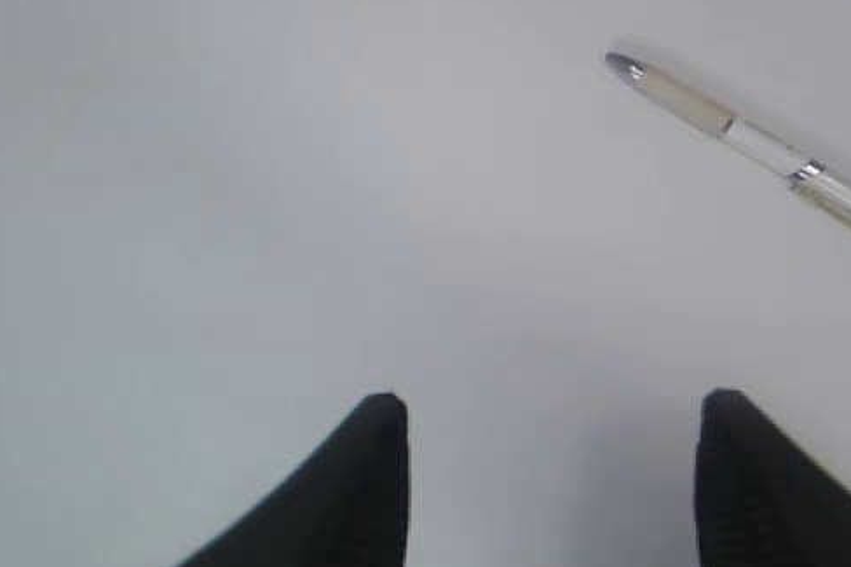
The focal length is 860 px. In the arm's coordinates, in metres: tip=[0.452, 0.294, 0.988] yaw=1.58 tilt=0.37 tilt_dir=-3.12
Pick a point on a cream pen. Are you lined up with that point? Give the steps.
Cream pen: at (773, 150)
Going straight down, the gripper lands at: (546, 307)
Gap right in the picture ≈ 0.088 m
Gap up in the picture ≈ 0.063 m
Picture right, in the arm's axes = (cos(yaw), sin(yaw)) = (cos(1.58), sin(1.58)) = (-0.009, 1.000)
Picture up, in the arm's axes = (-sin(yaw), cos(yaw)) = (-1.000, -0.009)
Move = gap right × picture right + gap up × picture up = 0.088 × (-0.009, 1.000) + 0.063 × (-1.000, -0.009) = (-0.064, 0.087) m
Goal = tip + move = (0.452, 0.294) + (-0.064, 0.087) = (0.388, 0.381) m
Length of the move = √((-0.064)² + 0.087²) = 0.108 m
Lined up (within 0.02 m)? 0.108 ≥ 0.02, so no
